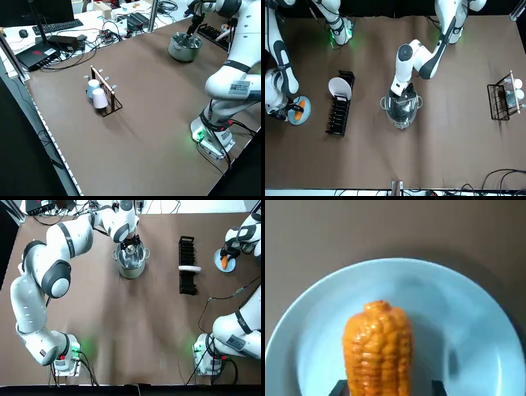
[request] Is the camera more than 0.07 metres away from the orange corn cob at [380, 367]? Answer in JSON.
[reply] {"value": true}
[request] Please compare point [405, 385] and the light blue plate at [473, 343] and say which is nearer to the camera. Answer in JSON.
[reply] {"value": "point [405, 385]"}
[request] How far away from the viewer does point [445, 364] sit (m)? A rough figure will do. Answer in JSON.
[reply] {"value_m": 0.17}
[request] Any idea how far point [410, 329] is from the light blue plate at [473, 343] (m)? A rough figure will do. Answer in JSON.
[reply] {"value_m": 0.06}
